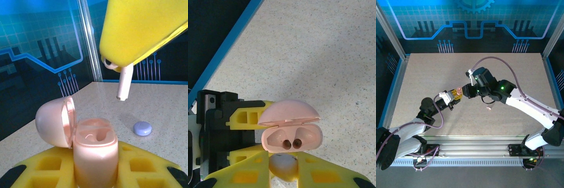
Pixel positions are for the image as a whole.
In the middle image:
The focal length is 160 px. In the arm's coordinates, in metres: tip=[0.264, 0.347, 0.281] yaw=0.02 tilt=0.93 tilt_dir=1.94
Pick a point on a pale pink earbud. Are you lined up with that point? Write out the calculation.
Pale pink earbud: at (283, 169)
Spot straight below the gripper: (284, 160)
Offset right in the picture ≈ 0.004 m
Offset up in the picture ≈ -0.004 m
Picture right, in the arm's axes = (cos(yaw), sin(yaw)) = (cos(0.02), sin(0.02)) = (1.000, 0.020)
Picture up, in the arm's axes = (-sin(yaw), cos(yaw)) = (-0.020, 1.000)
Move = offset right * picture right + offset up * picture up = 0.004 * (1.000, 0.020) + (-0.004) * (-0.020, 1.000) = (0.004, -0.004) m
Goal = tip + move = (0.264, 0.347) + (0.004, -0.004) = (0.268, 0.343) m
Distance to move = sqrt(0.004^2 + (-0.004)^2) = 0.006 m
Lined up (within 0.02 m)? 0.006 < 0.02, so yes
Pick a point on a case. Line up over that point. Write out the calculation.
Case: at (291, 137)
Spot straight below the gripper: (284, 160)
Offset right in the picture ≈ -0.008 m, after correcting for the viewing angle (in raw pixels, the point is right of the landing spot)
Offset up in the picture ≈ 0.018 m
Picture right, in the arm's axes = (cos(yaw), sin(yaw)) = (cos(0.02), sin(0.02)) = (1.000, 0.020)
Picture up, in the arm's axes = (-sin(yaw), cos(yaw)) = (-0.020, 1.000)
Move = offset right * picture right + offset up * picture up = -0.008 * (1.000, 0.020) + 0.018 * (-0.020, 1.000) = (-0.008, 0.018) m
Goal = tip + move = (0.264, 0.347) + (-0.008, 0.018) = (0.256, 0.365) m
Distance to move = sqrt((-0.008)^2 + 0.018^2) = 0.01970 m
Lined up already (within 0.02 m)? 0.01970 < 0.02, so yes
